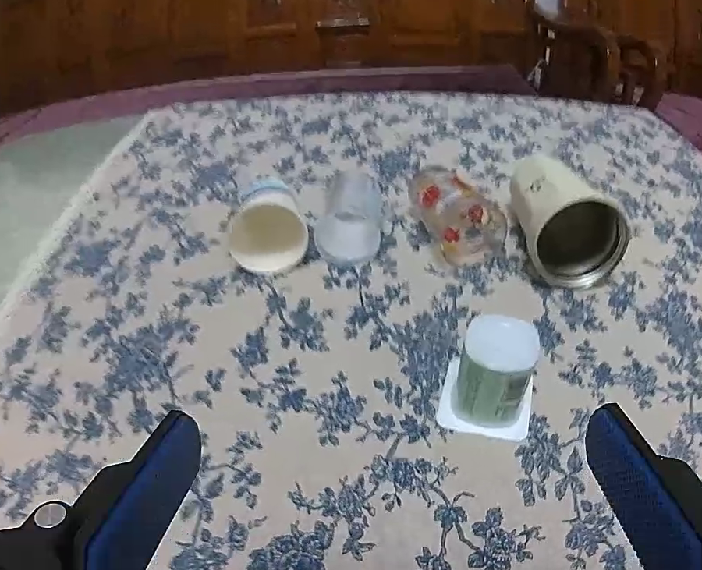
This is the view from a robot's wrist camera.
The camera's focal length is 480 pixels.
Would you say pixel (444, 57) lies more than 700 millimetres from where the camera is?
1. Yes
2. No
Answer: 1
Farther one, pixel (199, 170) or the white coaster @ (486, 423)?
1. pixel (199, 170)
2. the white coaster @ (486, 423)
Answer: 1
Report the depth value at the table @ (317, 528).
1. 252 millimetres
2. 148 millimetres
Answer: 1
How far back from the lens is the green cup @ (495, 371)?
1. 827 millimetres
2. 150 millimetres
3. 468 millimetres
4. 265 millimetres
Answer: 4
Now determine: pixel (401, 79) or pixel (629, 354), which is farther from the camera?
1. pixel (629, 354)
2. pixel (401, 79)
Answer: 2
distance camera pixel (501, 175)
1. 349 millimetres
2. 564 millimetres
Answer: 2
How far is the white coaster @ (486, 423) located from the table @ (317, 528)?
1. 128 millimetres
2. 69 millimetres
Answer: 1
